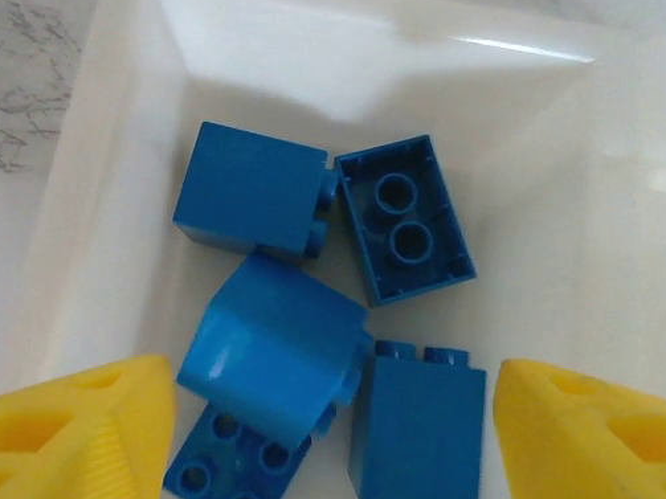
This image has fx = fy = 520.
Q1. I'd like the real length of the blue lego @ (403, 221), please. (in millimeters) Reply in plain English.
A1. From one end to the other, the blue lego @ (403, 221) is roughly 46 mm.

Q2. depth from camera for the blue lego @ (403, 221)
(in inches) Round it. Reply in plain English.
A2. From where the picture was taken, the blue lego @ (403, 221) is about 6 in away.

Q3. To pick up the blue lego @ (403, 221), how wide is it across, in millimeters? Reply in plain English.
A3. Side to side, the width of the blue lego @ (403, 221) is about 32 mm.

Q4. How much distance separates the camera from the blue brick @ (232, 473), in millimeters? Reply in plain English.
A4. The range from the camera to the blue brick @ (232, 473) is 142 mm.

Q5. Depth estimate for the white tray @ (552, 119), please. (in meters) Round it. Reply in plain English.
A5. Looking through the camera, the white tray @ (552, 119) is about 0.13 m away.

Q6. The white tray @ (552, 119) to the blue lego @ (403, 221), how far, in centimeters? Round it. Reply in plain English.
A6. The estimated distance from the blue lego @ (403, 221) to the white tray @ (552, 119) is 5 cm.

